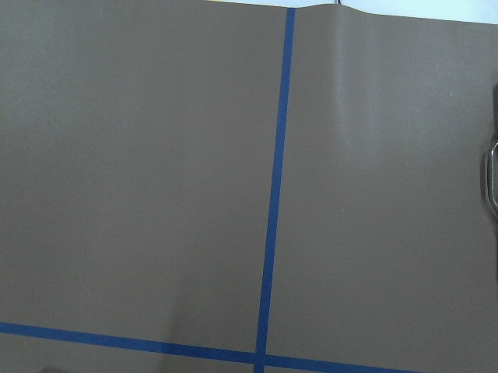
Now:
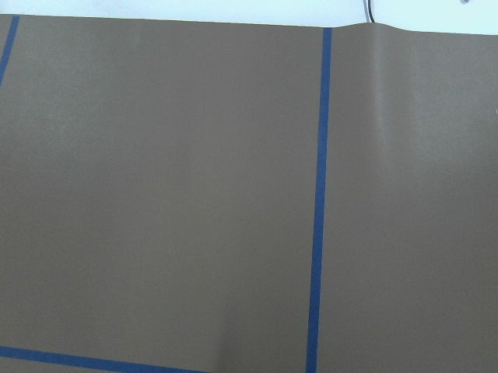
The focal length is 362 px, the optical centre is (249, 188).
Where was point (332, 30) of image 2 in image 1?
[295, 10]
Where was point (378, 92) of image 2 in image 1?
[338, 72]
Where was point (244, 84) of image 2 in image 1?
[207, 60]
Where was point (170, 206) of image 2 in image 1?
[128, 178]
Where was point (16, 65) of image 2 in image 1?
out of view
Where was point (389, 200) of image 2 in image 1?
[344, 176]
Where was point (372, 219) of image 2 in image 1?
[327, 195]
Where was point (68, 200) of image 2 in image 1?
[24, 171]
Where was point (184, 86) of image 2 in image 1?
[146, 60]
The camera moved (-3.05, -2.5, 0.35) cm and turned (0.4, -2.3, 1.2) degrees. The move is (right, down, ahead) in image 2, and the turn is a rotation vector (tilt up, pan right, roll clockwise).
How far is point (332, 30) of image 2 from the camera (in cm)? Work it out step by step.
Same point in image 1: (295, 10)
Lens distortion: small
With the camera's turn undone = (295, 10) rotated by (-0.4, 2.3, -1.2) degrees = (306, 11)
Parallax in x = 306 - 332 = -26 px
Pixels from centre = 306 - 249 = 57 px
Depth = (focal length * move right - pixels from centre * move ahead) / parallax = (362 * (-3.05) - 57 * 0.35) / (-26) = (-1104.1 - 19.95) / (-26) = -1124.05 / (-26) = 43.2 cm
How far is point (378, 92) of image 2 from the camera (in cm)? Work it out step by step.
Same point in image 1: (338, 72)
Lens distortion: small
With the camera's turn undone = (338, 72) rotated by (-0.4, 2.3, -1.2) degrees = (351, 72)
Parallax in x = 351 - 378 = -27 px
Pixels from centre = 351 - 249 = 102 px
Depth = (focal length * move right - pixels from centre * move ahead) / parallax = (362 * (-3.05) - 102 * 0.35) / (-27) = (-1104.1 - 35.7) / (-27) = -1139.8 / (-27) = 42.2 cm
